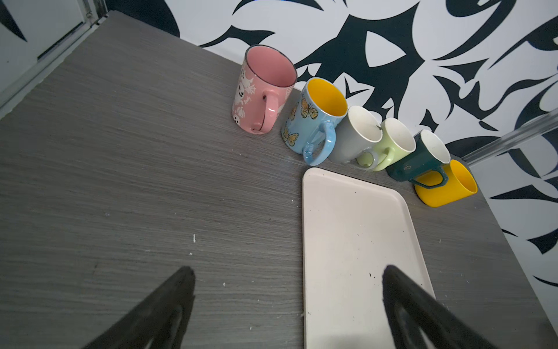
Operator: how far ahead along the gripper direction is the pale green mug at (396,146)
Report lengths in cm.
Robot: 29.4
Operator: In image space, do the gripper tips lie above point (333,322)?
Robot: yes
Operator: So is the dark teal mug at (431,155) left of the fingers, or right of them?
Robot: right
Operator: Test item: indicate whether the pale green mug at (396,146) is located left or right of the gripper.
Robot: right
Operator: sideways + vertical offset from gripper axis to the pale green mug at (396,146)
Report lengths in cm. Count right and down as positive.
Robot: [21.7, 4.8]
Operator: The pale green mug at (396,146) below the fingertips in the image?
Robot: no
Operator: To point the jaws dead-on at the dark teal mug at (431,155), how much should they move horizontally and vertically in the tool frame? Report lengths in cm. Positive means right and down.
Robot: [30.2, 7.3]
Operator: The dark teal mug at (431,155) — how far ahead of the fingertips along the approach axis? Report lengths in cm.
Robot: 30.7
